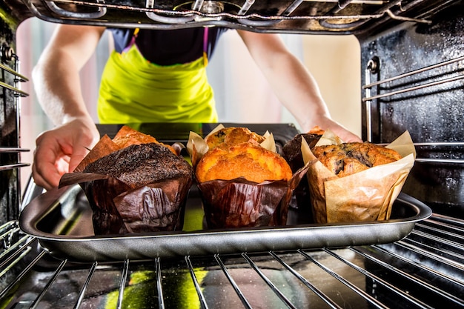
What would you say the width of the muffin near (134, 185) is? Report lengths in cm.
8.5
Roughly how long would you say the baked goods tray near (81, 244) is? Report lengths in cm.
30.0
How much length does the brown paper liner near (133, 204) have? Report lengths in cm.
10.6
How far from the camera would you say the baked goods tray near (81, 244) is? Report lengths in cm.
41.4
